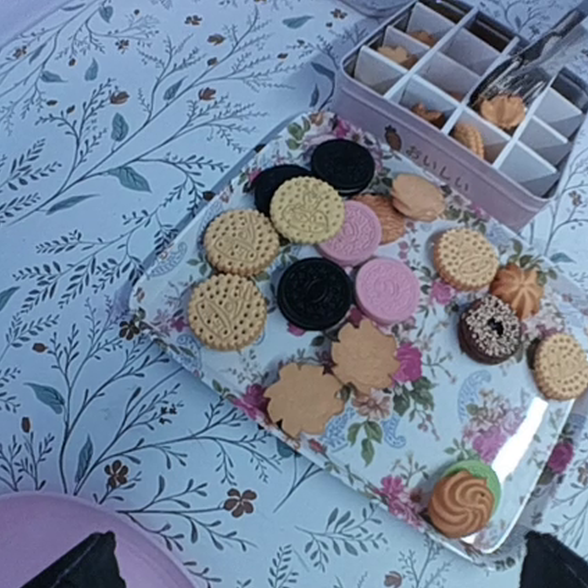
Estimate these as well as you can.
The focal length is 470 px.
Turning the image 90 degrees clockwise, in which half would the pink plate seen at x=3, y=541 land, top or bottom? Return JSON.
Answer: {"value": "top"}
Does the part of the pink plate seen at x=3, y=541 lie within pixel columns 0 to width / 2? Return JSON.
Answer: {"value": "yes"}
